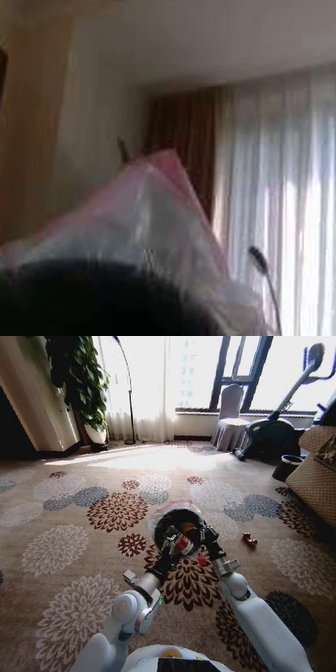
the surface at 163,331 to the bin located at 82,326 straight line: 0.04 m
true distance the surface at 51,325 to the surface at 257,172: 3.26 m
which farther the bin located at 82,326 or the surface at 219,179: The surface at 219,179
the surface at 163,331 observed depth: 0.23 m
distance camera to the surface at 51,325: 0.24 m
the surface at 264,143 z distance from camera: 3.48 m
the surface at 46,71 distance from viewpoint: 3.09 m
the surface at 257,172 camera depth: 3.44 m
